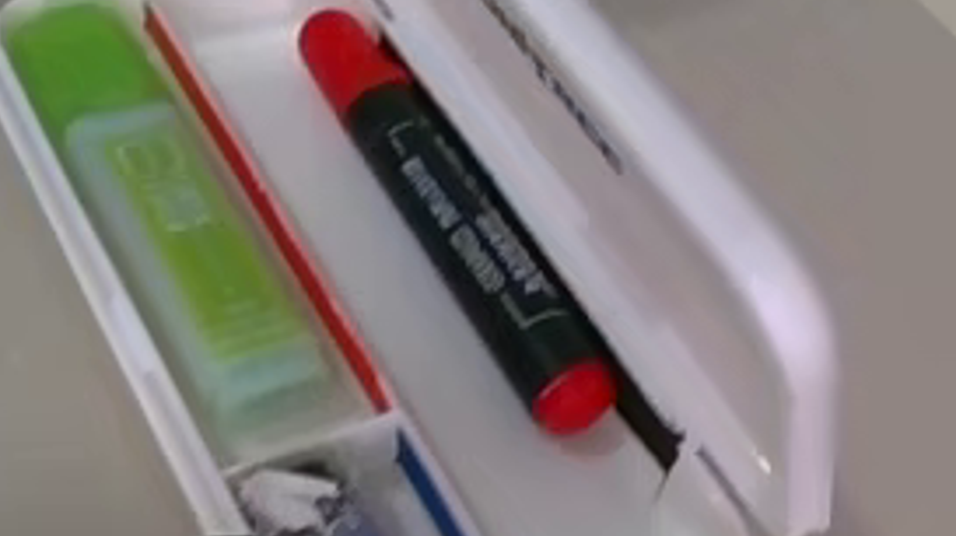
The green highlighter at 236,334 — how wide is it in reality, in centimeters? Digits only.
2.4
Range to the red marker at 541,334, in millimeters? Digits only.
256
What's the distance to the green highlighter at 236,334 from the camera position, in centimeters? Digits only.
24.7
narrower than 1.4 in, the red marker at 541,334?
yes
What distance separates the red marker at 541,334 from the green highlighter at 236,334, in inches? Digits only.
2.2
